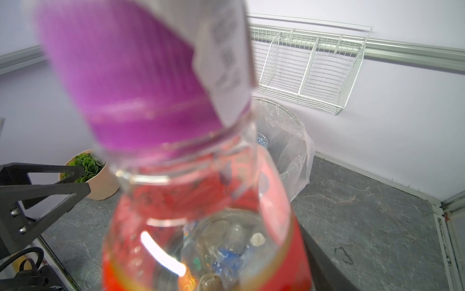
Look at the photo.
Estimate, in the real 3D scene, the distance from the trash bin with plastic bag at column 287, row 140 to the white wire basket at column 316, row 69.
That's roughly 10.4 inches.
